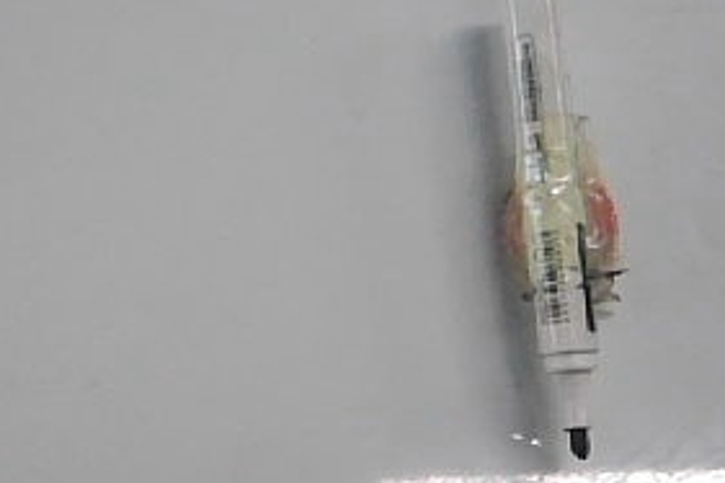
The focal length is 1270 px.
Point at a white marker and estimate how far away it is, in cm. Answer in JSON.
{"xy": [571, 228], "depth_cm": 32.1}
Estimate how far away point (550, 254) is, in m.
0.320
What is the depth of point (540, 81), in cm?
33.1
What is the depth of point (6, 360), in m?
0.335
